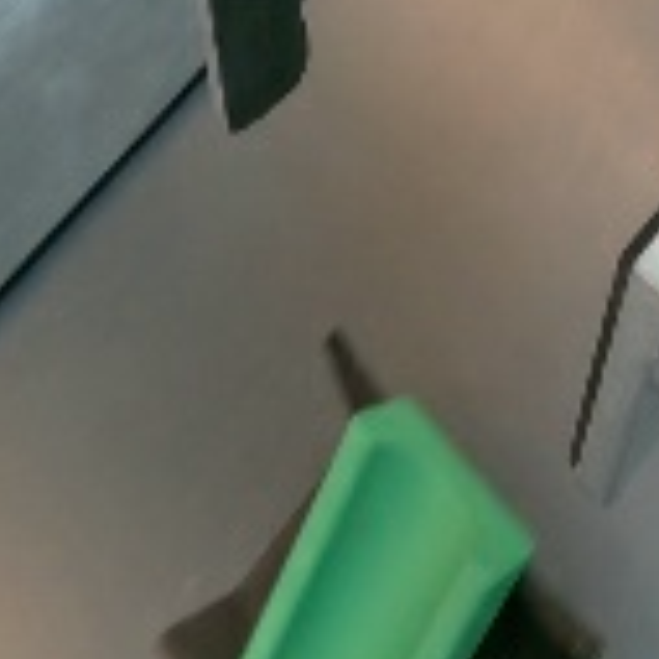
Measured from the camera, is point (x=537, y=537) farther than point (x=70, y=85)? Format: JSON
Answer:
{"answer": false}
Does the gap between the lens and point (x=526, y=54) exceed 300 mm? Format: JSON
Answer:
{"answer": true}
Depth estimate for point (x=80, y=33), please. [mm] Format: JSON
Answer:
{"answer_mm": 405}
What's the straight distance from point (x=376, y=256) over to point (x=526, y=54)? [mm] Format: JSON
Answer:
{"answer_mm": 108}
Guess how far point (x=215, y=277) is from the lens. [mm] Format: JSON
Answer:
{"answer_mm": 391}
